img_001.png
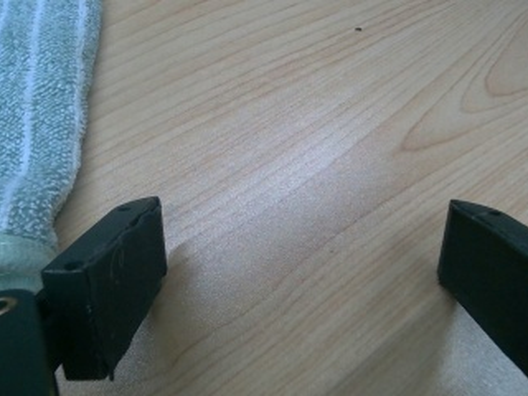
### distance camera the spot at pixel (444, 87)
5.3 inches

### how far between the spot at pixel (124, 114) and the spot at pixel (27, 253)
2.4 inches

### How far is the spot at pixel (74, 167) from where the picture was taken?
4.3 inches

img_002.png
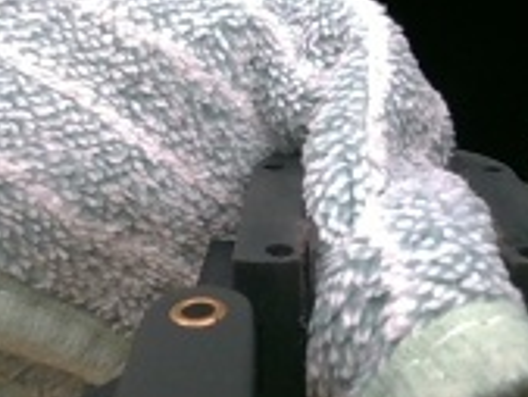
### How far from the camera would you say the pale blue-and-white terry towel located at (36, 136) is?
3.9 inches

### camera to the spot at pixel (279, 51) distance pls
4.4 inches

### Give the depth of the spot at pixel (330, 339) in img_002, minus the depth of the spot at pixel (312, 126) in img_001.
-2.0 inches

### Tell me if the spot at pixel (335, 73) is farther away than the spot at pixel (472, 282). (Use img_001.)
Yes

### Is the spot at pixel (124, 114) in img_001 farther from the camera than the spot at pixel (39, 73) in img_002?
Yes

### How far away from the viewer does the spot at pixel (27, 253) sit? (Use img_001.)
3.4 inches

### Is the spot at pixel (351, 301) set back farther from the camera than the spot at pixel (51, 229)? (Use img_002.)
No

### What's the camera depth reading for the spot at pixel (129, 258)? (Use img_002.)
4.2 inches

